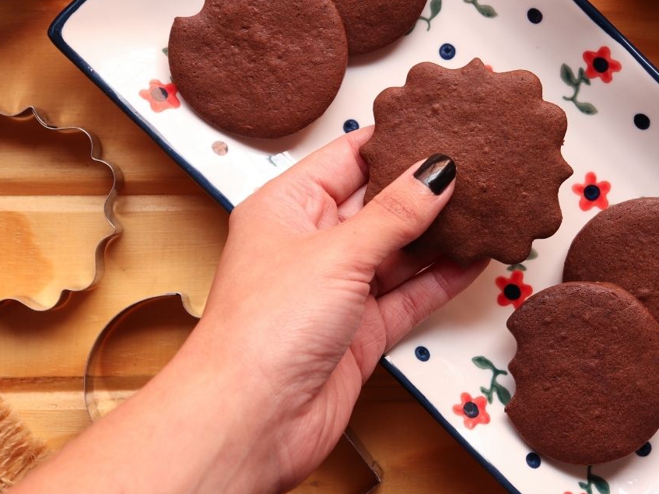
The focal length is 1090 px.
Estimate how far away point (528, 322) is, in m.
0.42
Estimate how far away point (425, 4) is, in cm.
45.0
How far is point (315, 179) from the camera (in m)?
0.41
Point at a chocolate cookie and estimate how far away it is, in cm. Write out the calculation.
Location: (480, 152)
Opposite edges: (407, 75), (545, 236)
Span in the image = sqrt((545 - 407)**2 + (236 - 75)**2) = 212 px
Real span ~ 8.0 cm
Distance = focal length * real span / span in the image = 1090 * 8.0 / 212 = 41.1 cm
